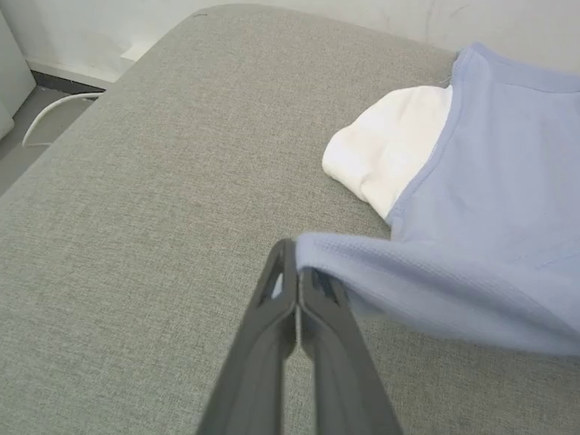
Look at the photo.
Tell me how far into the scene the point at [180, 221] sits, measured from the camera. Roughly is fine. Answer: 230 millimetres.
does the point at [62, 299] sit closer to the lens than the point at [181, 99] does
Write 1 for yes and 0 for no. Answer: 1
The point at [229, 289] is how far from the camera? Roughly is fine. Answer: 206 millimetres.
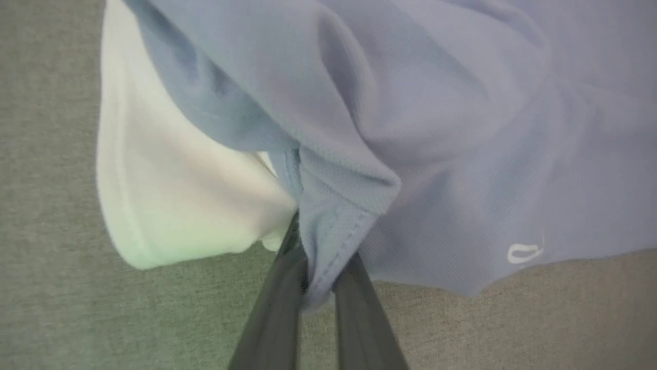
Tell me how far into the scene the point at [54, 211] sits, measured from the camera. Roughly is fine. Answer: 88 millimetres.
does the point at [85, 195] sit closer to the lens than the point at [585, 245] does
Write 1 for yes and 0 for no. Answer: 1
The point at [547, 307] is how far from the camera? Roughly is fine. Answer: 132 millimetres.
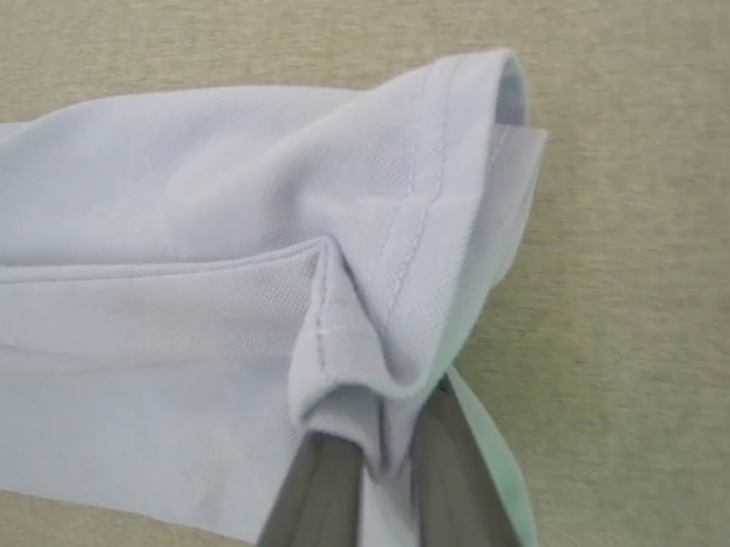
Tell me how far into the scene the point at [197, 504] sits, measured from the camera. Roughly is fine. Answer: 170 millimetres.
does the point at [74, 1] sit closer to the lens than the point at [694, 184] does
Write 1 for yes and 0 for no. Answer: 0
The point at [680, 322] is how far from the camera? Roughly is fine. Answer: 124 millimetres.
